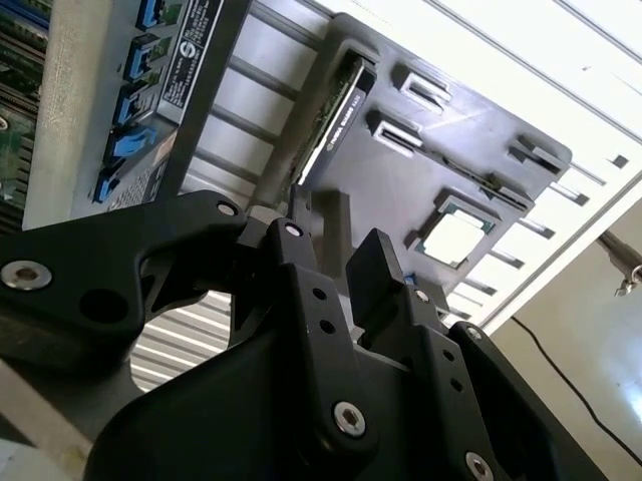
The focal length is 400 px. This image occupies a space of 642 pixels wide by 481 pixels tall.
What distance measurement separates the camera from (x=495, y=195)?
0.311m

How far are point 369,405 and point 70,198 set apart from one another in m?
0.152

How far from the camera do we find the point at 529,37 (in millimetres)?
276

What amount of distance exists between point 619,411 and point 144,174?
2.673 m

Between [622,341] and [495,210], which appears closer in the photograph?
[495,210]

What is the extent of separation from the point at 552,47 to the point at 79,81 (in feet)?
0.979

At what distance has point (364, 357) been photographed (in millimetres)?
86

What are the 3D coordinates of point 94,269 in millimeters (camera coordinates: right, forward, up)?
(-40, 69, -5)

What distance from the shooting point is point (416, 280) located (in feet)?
1.227

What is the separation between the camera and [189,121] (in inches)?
11.64

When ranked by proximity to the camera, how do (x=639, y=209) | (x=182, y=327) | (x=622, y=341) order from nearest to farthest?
1. (x=182, y=327)
2. (x=639, y=209)
3. (x=622, y=341)

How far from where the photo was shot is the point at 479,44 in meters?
0.279

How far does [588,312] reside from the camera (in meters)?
1.703

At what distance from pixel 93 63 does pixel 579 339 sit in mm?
2145

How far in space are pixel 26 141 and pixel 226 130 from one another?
0.152 meters

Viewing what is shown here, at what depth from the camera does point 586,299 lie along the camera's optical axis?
166.0 centimetres

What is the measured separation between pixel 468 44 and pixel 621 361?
7.226 feet

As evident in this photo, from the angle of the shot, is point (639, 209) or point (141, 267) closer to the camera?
point (141, 267)

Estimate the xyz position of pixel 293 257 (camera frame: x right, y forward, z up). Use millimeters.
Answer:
(-7, 101, -4)

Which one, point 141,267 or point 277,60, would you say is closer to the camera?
point 141,267

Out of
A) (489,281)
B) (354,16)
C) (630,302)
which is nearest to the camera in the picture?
(354,16)

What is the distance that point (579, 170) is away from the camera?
12.96 inches

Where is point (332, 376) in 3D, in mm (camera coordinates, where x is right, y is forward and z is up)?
(2, 67, -23)
